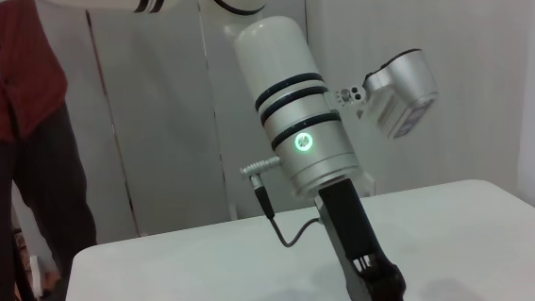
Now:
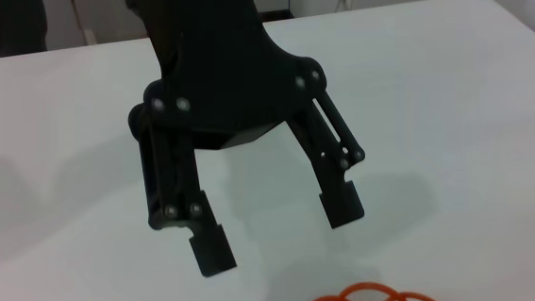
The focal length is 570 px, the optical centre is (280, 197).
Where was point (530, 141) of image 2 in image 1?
[533, 282]
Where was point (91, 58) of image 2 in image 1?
[173, 238]
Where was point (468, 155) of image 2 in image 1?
[482, 294]
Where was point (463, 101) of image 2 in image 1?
[474, 255]
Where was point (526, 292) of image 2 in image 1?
out of view
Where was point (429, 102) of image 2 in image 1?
[446, 257]
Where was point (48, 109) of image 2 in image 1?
[143, 276]
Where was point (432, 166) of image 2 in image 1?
out of view
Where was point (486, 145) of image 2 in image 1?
[497, 287]
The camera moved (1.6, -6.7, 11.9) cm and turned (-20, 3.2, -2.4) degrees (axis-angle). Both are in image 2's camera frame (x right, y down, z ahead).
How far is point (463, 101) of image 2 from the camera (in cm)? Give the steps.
Match in image 1: (474, 255)
Lens distortion: small
Without the rotation = (474, 255) rotated by (20, -3.2, 2.4) degrees = (445, 61)
Parallax in y = 61 - 101 = -40 px
Pixels from centre = 61 - 197 = -136 px
Depth = (focal length * move down - pixels from centre * move ahead) / parallax = (570 * (-6.7) - (-136) * 11.9) / (-40) = (-3819 - (-1618.4)) / (-40) = -2200.6 / (-40) = 55.0 cm
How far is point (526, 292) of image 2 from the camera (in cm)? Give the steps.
Match in image 1: out of view, so can't triangulate
Estimated depth ≈ 38.0 cm
